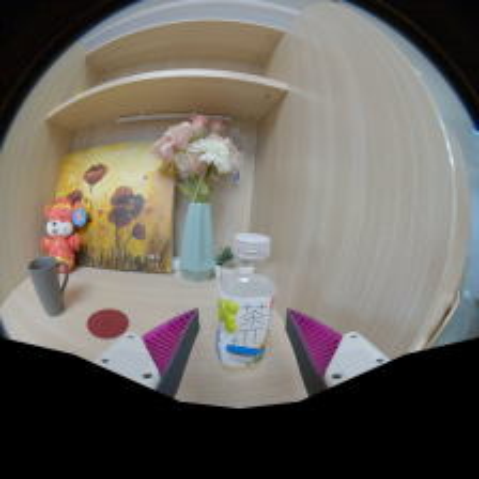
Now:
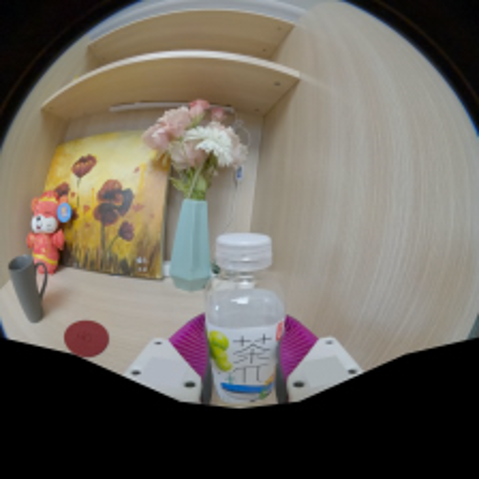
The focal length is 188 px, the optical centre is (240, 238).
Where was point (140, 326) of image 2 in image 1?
[155, 310]
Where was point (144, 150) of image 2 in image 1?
[151, 159]
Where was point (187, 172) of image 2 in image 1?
[191, 178]
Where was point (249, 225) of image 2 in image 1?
[247, 223]
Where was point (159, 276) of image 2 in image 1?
[169, 270]
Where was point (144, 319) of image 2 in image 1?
[159, 305]
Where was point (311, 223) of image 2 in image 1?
[295, 220]
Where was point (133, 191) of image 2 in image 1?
[144, 196]
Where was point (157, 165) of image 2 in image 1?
[164, 173]
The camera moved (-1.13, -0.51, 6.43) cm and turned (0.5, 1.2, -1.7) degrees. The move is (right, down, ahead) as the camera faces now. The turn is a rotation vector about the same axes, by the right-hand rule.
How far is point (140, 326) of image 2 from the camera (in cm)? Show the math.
In image 1: (155, 310)
Lens distortion: too large to triangulate
Estimated depth ≈ 25.0 cm
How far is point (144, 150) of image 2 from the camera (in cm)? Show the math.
In image 1: (151, 159)
Lens distortion: too large to triangulate
Estimated depth ≈ 40.8 cm
